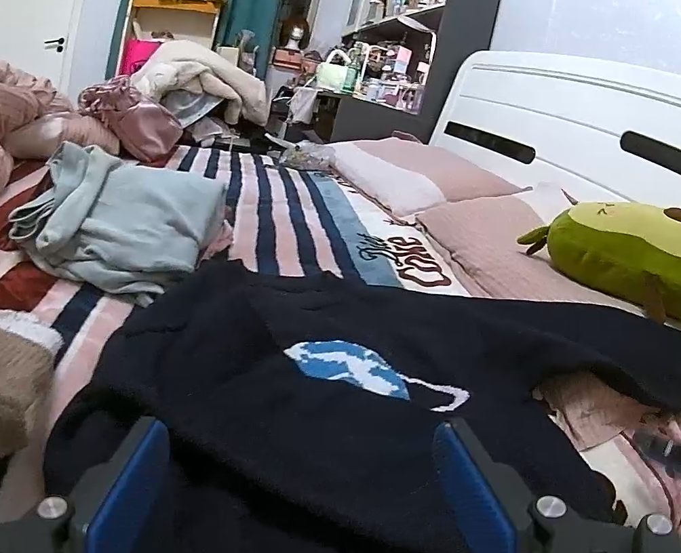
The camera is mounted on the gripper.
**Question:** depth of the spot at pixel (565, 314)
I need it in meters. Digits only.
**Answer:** 0.471

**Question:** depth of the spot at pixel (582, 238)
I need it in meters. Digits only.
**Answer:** 0.585

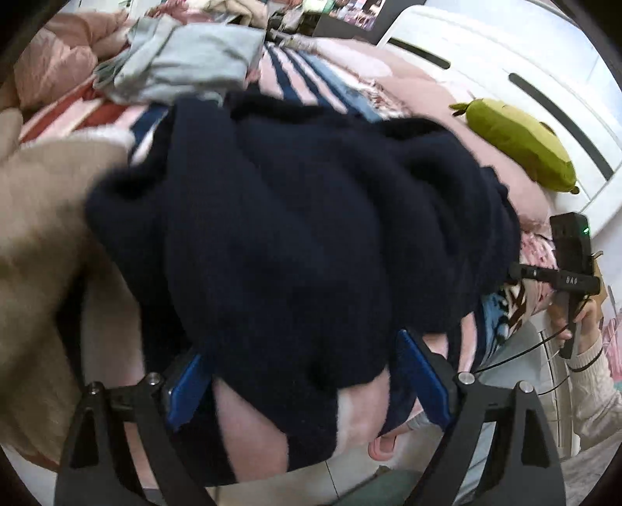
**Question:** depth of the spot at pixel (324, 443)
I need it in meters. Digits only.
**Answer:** 0.110

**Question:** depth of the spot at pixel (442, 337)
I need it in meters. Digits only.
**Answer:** 0.159

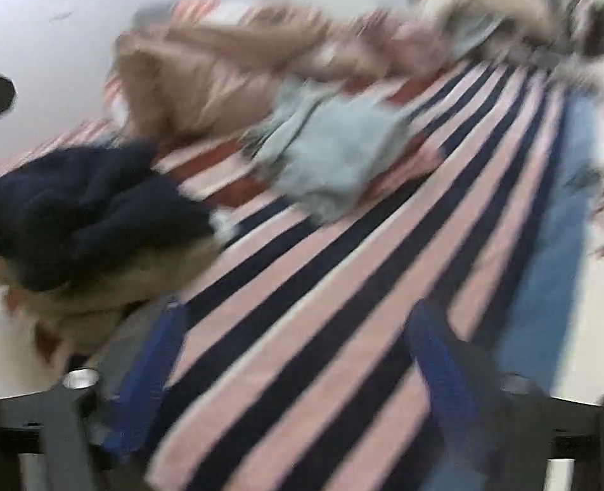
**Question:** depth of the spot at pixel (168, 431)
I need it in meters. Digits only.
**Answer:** 0.293

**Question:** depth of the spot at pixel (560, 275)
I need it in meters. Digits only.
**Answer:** 0.369

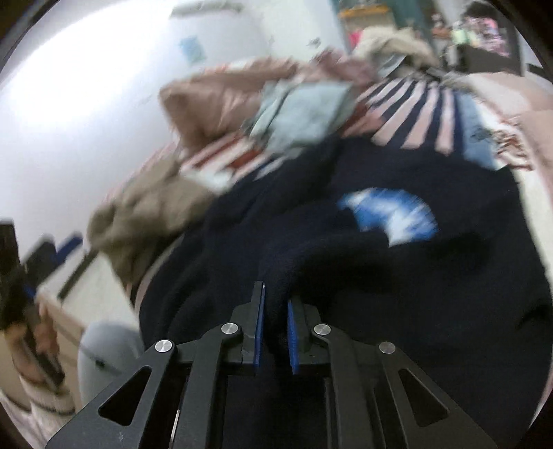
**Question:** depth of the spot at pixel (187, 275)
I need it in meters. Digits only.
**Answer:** 0.215

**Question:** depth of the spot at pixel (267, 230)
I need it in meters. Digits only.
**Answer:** 0.220

